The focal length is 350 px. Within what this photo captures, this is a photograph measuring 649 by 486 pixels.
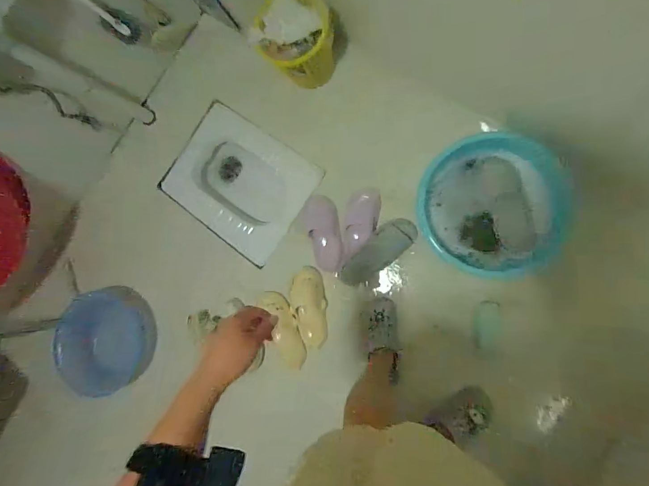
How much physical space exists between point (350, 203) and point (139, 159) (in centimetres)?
91.8

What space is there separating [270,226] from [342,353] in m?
0.57

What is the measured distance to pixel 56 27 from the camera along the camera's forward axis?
969 mm

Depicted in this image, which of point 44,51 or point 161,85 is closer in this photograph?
point 44,51

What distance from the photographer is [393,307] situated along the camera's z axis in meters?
1.16

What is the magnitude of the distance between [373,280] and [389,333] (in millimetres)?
177

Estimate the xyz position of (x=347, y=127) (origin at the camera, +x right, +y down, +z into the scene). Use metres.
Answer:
(0.083, -0.402, 1.208)

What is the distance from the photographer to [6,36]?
0.87m

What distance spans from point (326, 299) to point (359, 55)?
2.634 ft

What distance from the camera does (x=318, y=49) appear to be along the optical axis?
3.465 ft

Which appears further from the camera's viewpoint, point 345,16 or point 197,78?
point 197,78

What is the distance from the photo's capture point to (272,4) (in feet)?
3.25

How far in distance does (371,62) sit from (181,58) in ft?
2.62

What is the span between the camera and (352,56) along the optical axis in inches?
44.02

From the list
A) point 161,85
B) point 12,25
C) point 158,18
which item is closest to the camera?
point 12,25

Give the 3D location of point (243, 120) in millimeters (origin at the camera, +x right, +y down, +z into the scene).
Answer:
(-327, -502, 1427)

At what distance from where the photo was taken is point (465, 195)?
1.02 meters

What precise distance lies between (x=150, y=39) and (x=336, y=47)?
675 mm

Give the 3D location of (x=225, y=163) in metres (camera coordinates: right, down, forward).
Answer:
(-0.400, -0.324, 1.429)

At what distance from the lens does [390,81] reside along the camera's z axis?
1114mm

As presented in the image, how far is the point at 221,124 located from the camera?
1401 mm

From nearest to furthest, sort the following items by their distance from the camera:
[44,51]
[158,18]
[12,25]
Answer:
[12,25] < [44,51] < [158,18]

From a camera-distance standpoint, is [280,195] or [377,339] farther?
[280,195]
